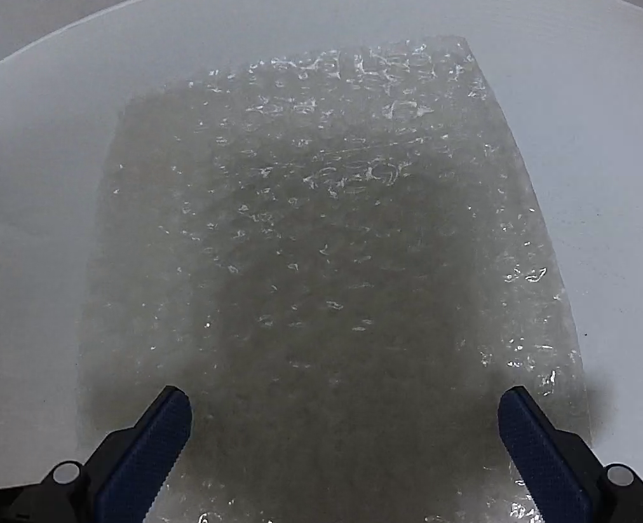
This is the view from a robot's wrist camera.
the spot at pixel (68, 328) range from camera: 134 millimetres
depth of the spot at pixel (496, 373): 115 millimetres
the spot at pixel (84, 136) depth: 171 millimetres
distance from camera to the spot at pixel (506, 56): 170 millimetres
